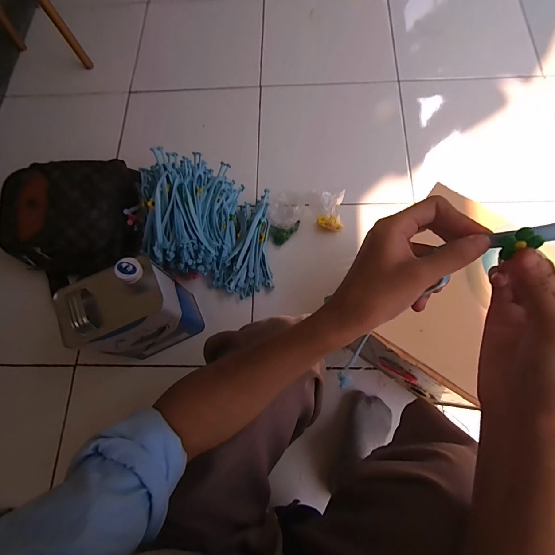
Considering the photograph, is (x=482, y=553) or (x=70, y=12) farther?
(x=70, y=12)

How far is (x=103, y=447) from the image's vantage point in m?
0.251

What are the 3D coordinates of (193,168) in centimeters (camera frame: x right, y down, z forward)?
(-17.7, -22.9, 67.9)

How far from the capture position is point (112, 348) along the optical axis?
569 mm

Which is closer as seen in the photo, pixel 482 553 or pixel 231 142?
pixel 482 553

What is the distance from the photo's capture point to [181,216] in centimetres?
64.9

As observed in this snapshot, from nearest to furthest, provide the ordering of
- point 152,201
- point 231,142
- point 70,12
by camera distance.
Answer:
point 152,201
point 231,142
point 70,12

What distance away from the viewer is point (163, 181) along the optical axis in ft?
2.090

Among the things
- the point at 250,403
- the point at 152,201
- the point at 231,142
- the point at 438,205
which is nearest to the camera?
the point at 438,205

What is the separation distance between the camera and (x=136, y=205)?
2.420 ft

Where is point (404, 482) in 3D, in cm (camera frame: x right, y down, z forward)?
(12.1, 19.4, 30.7)

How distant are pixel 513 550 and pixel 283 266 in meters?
0.621

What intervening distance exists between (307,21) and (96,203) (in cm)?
84.5

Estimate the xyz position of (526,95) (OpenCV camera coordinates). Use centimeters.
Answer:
(64.5, -47.3, 84.1)

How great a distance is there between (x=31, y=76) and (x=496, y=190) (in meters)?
1.365

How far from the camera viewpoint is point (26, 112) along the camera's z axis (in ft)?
2.863

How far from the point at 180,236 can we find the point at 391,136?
61.5cm

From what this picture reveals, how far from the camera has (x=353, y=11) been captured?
38.98 inches

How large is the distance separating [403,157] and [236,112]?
0.471 metres

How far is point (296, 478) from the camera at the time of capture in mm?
650

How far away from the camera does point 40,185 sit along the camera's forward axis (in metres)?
0.678

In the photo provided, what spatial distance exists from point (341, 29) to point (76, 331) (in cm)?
107.9

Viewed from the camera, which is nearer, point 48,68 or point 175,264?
point 175,264
